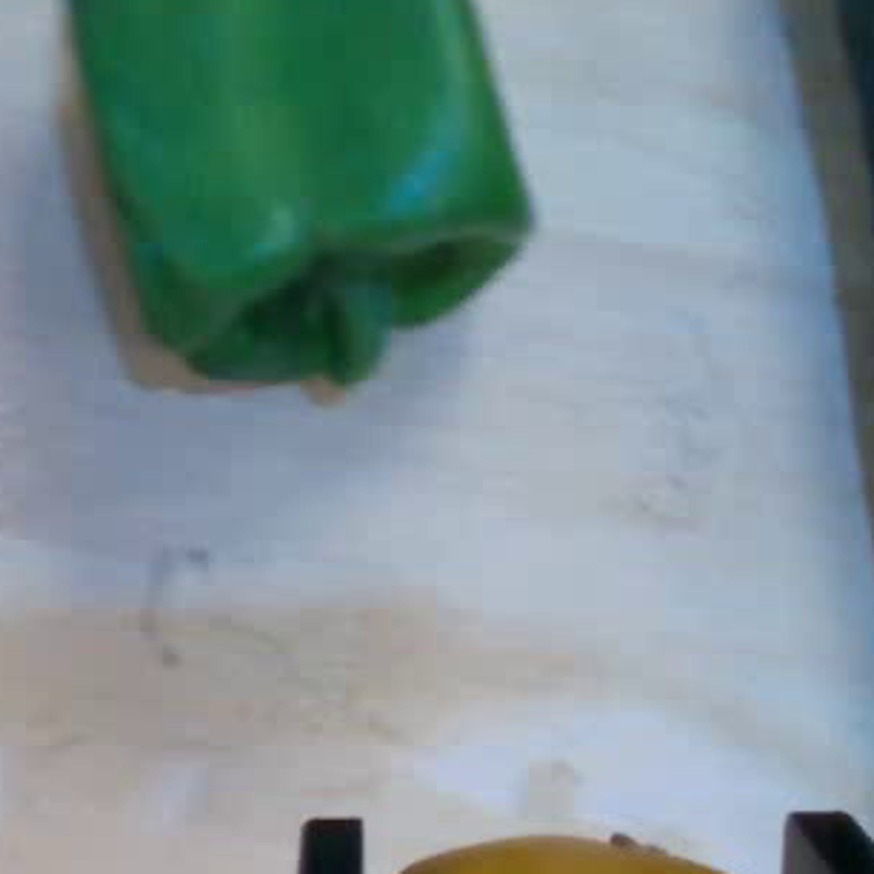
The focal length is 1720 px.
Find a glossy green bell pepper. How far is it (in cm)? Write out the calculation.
Pixel: (295, 109)
Endpoints: (106, 180), (493, 80)
Apparent span = sqrt((493 - 106)^2 + (180 - 80)^2) = 400 px
True span: about 5.9 cm
Depth = focal length * true span / apparent span = 1720 * 5.9 / 400 = 25.4 cm
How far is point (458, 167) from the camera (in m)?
0.25
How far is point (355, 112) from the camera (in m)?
0.25
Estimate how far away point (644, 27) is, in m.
0.31
